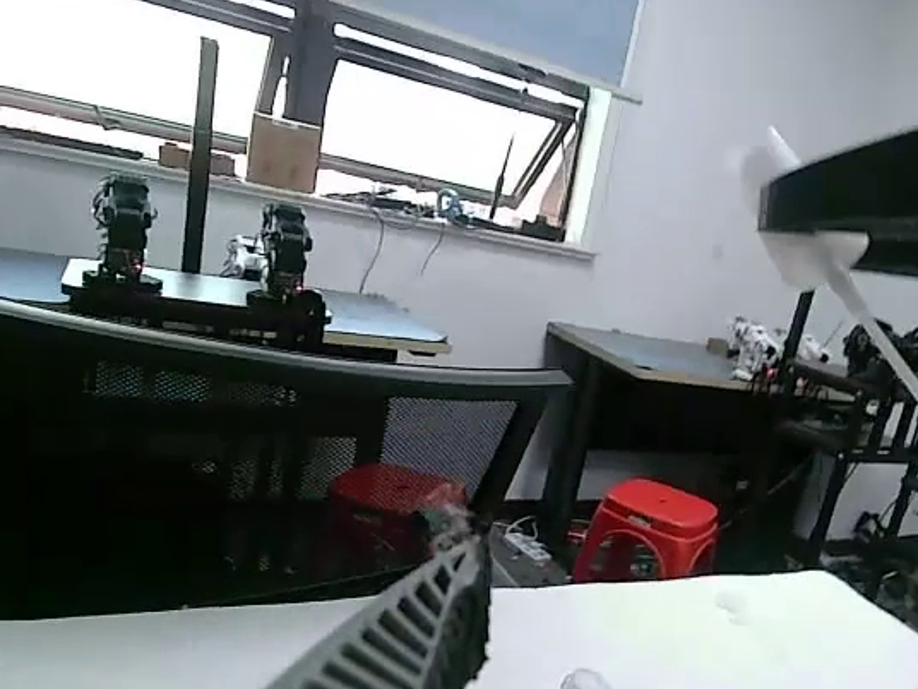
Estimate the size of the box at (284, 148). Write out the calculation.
True size ≈ 16.1 cm
Edge pixels: (277, 187), (290, 120)
Size in pixels = √((290 − 277)² + (187 − 120)²) = 68 px
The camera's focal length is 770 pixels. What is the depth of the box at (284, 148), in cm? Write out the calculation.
Distance = focal length × true size / size in pixels = 770 × 16.1 / 68 = 182.3 cm
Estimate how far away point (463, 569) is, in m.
0.115
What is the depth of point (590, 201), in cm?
231.3
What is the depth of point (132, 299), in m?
1.091
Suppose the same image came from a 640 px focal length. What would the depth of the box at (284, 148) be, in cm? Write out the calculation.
Distance = focal length × true size / size in pixels = 640 × 16.1 / 68 = 151.5 cm
